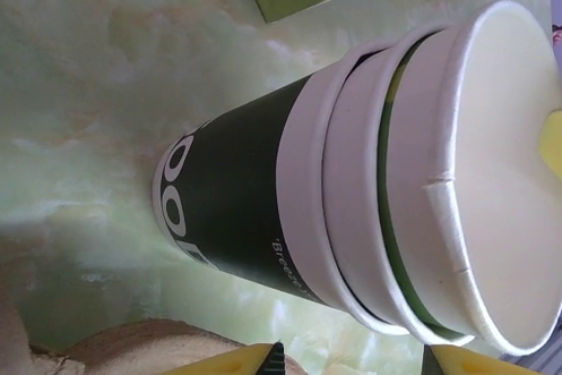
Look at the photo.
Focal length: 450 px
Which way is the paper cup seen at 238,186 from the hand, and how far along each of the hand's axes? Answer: 1.2 in left, 0.6 in up and 1.5 in forward, gripper frame.
